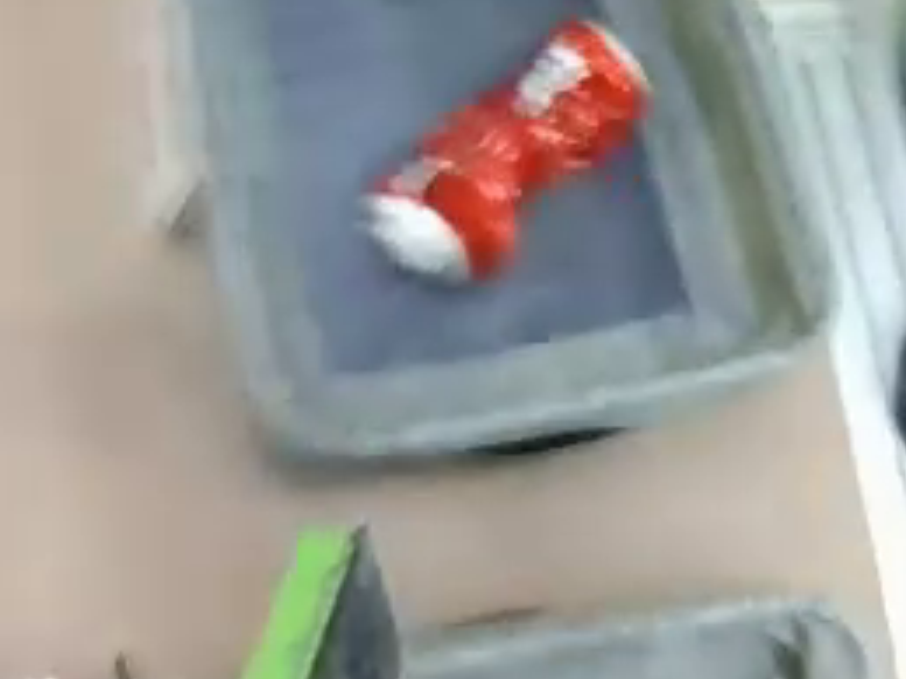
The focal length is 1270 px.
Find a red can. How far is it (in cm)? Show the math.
Pixel: (505, 145)
Opposite edges: (403, 265), (620, 47)
Apparent span = sqrt((620 - 403)**2 + (265 - 47)**2) = 308 px
Actual span ~ 12.6 cm
Distance from the camera = focal length * actual span / apparent span = 1270 * 12.6 / 308 = 52.0 cm
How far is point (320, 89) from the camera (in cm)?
55.6
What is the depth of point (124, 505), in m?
0.48
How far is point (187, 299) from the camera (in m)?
0.51
